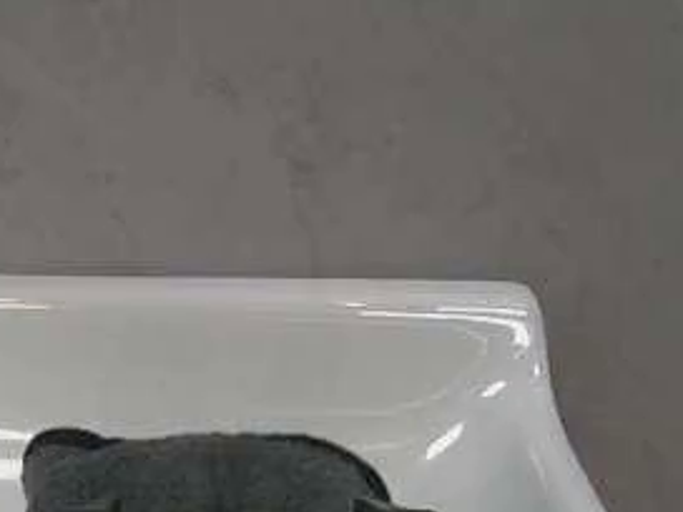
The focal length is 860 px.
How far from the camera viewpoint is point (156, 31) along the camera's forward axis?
11.79 inches

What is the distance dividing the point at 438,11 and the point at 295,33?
0.161 ft

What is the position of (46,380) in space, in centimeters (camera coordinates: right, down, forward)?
(-9.7, 4.1, 26.9)

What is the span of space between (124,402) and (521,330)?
0.421ft

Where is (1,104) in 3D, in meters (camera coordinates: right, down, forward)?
(-0.125, -0.056, 0.302)

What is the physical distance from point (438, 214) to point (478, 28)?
0.066 m

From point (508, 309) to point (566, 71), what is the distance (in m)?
0.092

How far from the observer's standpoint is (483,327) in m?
0.281

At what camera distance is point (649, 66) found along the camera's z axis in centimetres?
32.2

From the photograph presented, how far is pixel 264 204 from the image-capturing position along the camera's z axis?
0.319m

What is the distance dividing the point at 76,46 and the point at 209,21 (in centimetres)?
4.8

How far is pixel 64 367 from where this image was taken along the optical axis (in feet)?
0.880

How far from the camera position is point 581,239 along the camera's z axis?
0.338 metres

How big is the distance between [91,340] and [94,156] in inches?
2.99

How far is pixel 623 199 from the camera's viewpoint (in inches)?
13.25

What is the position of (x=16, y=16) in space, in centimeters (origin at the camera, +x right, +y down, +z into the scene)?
(-11.6, -8.5, 29.4)

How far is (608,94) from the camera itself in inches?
12.75

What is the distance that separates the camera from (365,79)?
0.311 meters
